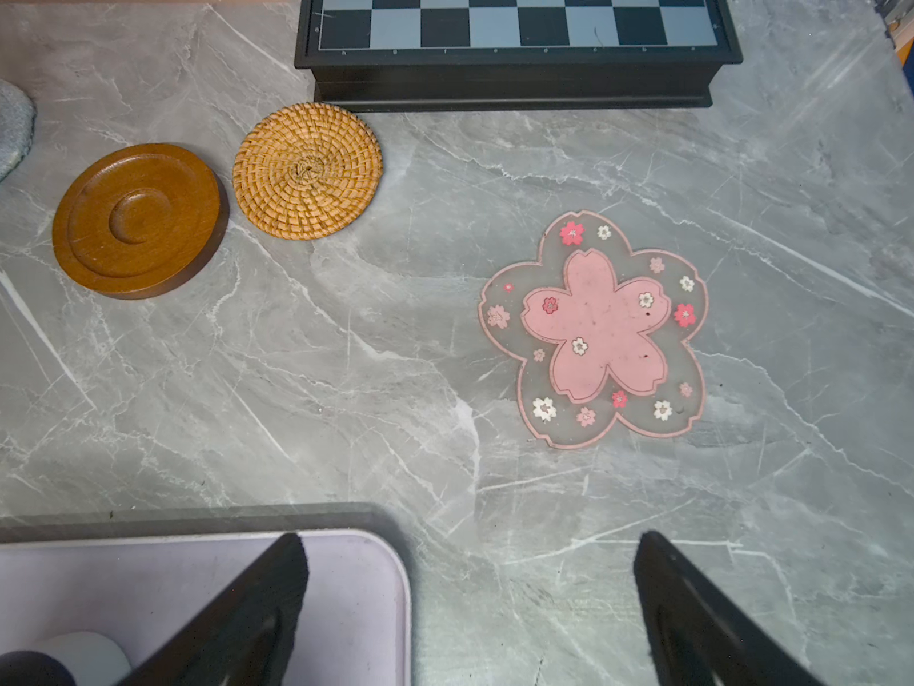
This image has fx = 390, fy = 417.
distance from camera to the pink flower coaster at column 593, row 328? Approx. 0.256 metres
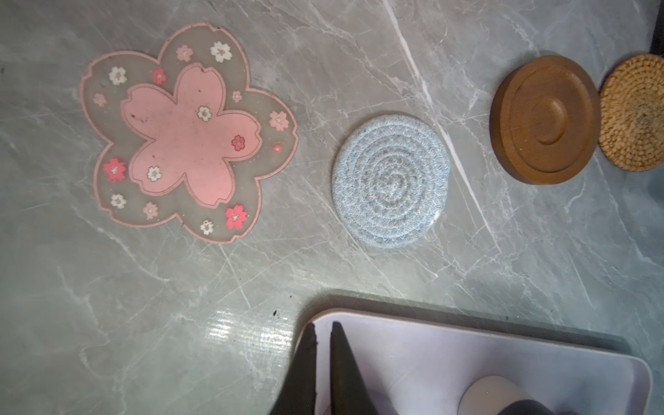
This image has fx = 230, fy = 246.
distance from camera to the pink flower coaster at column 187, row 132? Approx. 0.178 metres
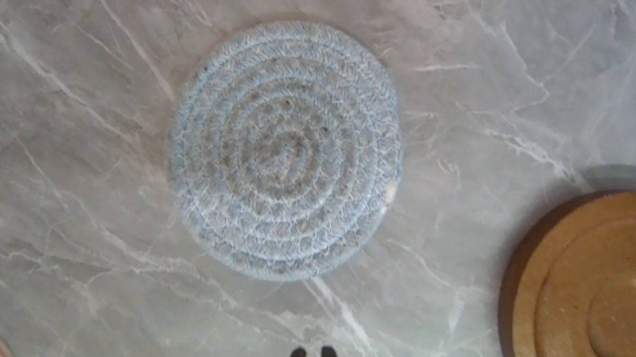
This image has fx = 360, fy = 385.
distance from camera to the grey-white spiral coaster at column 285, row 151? Approx. 0.162 metres
